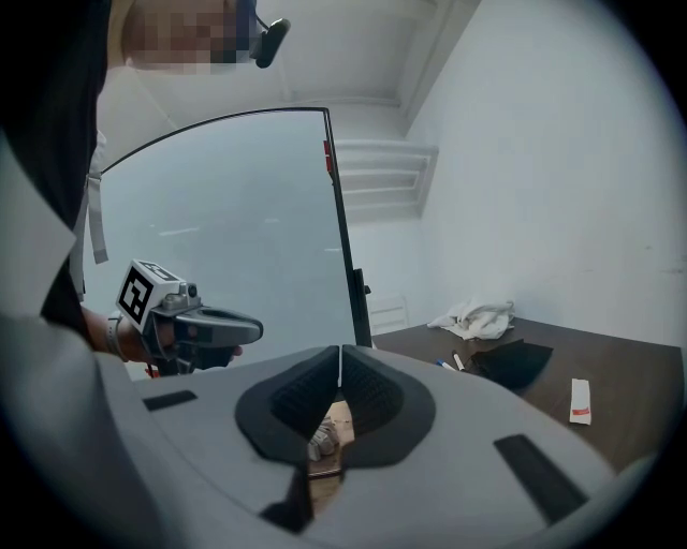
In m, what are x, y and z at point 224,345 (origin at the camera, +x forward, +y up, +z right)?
(0.153, -0.090, -0.142)

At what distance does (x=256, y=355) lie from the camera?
1.173 ft

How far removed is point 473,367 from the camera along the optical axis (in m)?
0.429

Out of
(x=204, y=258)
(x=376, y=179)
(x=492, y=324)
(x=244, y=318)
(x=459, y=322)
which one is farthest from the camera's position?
(x=376, y=179)

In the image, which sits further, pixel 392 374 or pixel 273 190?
pixel 273 190

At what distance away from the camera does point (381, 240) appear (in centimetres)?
160.0

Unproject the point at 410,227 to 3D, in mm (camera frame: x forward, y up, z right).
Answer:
(1612, 436, 677)

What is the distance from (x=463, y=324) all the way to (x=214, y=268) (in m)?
1.034

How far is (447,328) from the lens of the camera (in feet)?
2.634

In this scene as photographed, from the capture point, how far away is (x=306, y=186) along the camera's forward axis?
408mm

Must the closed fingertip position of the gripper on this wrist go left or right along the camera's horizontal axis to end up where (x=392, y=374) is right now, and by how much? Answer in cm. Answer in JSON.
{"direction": "right", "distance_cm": 3.0}

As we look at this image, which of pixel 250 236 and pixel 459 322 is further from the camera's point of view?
pixel 459 322

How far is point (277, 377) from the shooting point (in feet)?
0.207

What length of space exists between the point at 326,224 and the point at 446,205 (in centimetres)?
122.1

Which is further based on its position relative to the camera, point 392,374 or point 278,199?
point 278,199

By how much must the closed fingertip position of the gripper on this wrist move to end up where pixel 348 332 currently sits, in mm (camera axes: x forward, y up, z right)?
(304, -115, 13)

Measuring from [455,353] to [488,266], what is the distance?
654mm

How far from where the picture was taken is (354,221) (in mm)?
1591

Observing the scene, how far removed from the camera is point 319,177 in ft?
1.365

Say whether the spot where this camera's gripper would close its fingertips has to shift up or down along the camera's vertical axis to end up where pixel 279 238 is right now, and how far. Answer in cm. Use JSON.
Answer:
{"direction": "up", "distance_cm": 13.1}

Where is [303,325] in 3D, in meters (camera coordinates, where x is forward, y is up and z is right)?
(0.390, -0.142, -0.108)

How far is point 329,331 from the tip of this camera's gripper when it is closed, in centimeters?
31.6

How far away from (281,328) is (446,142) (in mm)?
1587

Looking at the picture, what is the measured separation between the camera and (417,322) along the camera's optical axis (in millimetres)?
1589

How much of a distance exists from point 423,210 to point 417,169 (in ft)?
1.343

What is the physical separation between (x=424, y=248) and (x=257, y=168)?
161.9 cm

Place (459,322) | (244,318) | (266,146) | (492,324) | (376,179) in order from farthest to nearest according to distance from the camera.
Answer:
(376,179)
(459,322)
(492,324)
(266,146)
(244,318)
